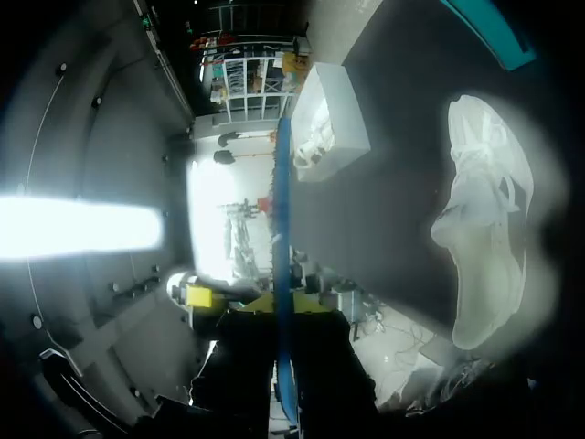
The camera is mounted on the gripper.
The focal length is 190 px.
depth at point (332,239): 749 millimetres.
range point (191,214) to point (332,239): 4559 millimetres.
d(point (325,140), point (336,172)): 143 millimetres.
point (180,221) depth estimate: 4453 millimetres.
point (150,209) observed depth: 3381 millimetres.
distance between point (150,209) and point (180,221): 1116 millimetres.
point (325,140) distance to camera: 523 millimetres.
